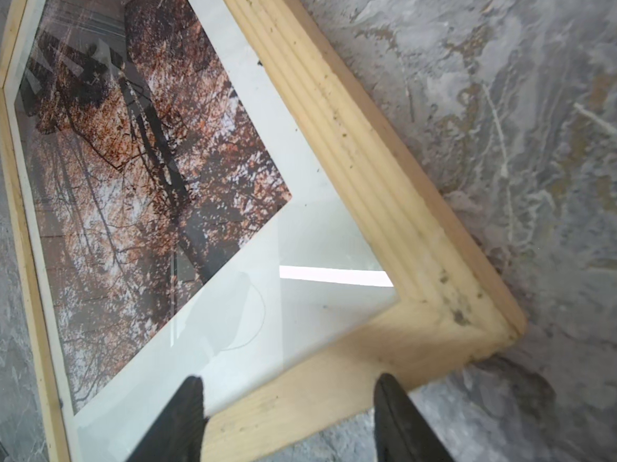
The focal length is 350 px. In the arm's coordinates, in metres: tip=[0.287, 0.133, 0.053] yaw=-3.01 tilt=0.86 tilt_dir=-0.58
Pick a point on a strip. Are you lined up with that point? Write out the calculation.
Strip: at (352, 130)
Where the gripper would land if lowered straight down: (342, 360)
Gap right in the picture ~ 0.005 m
Gap up in the picture ~ 0.071 m
Picture right, in the arm's axes = (cos(yaw), sin(yaw)) = (cos(-3.01), sin(-3.01)) = (-0.991, -0.131)
Picture up, in the arm's axes = (-sin(yaw), cos(yaw)) = (0.131, -0.991)
Move = gap right * picture right + gap up * picture up = 0.005 * (-0.991, -0.131) + 0.071 * (0.131, -0.991) = (0.004, -0.071) m
Target = tip + move = (0.287, 0.133) + (0.004, -0.071) = (0.291, 0.062) m
Distance to move = sqrt(0.004**2 + (-0.071)**2) = 0.071 m
Lined up (within 0.02 m)? 0.071 >= 0.02, so no
